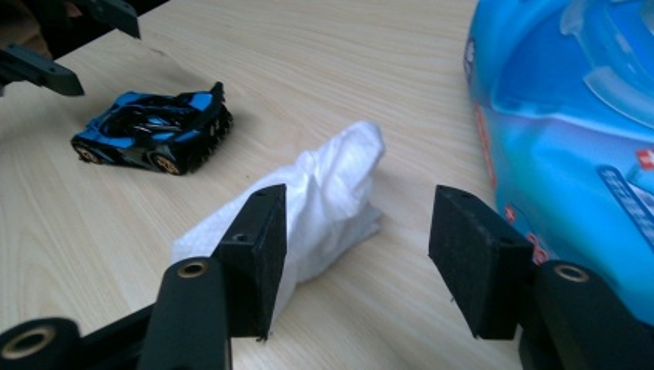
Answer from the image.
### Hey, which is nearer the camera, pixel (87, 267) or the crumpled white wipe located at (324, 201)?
crumpled white wipe located at (324, 201)

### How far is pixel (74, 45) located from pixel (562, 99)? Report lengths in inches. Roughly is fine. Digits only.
26

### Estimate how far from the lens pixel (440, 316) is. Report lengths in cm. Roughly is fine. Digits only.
14

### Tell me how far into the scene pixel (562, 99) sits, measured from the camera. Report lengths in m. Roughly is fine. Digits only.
0.12

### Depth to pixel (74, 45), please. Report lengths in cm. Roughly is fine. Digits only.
52

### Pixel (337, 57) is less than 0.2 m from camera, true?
Nope.

